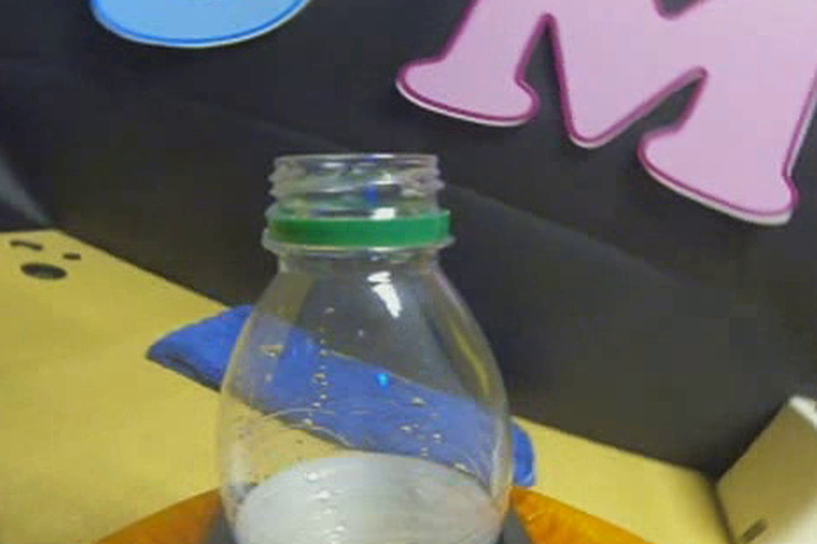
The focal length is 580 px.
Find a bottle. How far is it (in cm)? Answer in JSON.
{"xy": [367, 412], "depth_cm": 9.9}
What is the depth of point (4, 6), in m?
0.56
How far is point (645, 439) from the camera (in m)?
0.57
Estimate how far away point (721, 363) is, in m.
0.51
